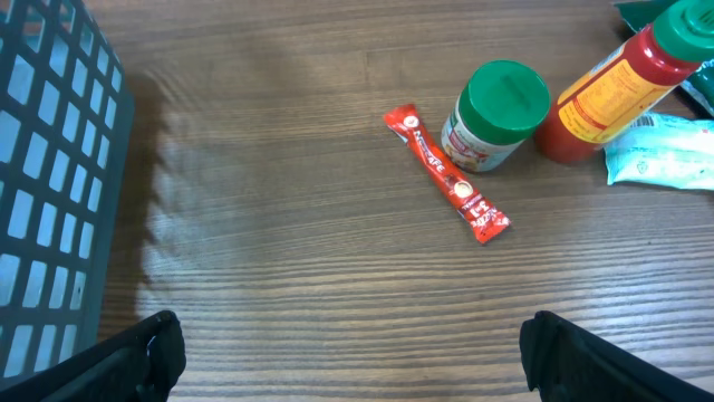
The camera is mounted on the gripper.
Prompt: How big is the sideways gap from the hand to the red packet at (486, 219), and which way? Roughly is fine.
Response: 116 mm right, more or less.

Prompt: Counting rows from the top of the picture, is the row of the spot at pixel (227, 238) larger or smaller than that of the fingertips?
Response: The row number is smaller for the spot at pixel (227, 238).

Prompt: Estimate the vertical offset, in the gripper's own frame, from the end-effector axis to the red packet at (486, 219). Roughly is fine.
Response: Move the gripper 84 mm down.

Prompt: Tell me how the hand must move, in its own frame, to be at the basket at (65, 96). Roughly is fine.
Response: The gripper should go 197 mm left, 30 mm up and 177 mm forward.

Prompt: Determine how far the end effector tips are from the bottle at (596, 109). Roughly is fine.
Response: It's 290 mm.

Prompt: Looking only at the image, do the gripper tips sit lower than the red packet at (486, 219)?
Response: Yes.

